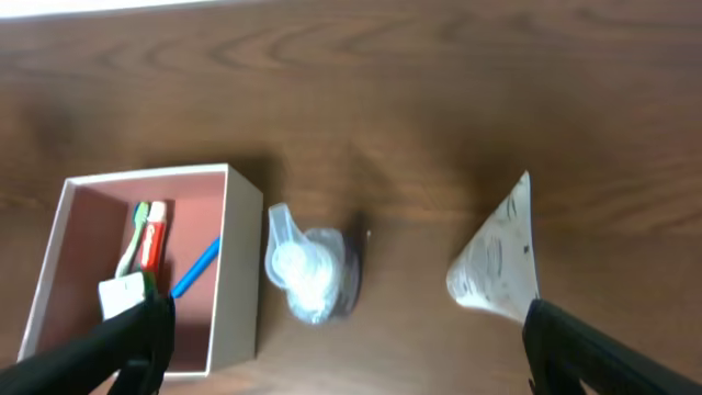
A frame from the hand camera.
Input: Give the lateral move that would center the gripper on the bottle at (313, 268). Roughly is fine.
Output: Left by 26 mm
Input: Tell me how far into the scene the bottle at (313, 268) sits, measured from the camera. Roughly is fine.
Output: 261 mm
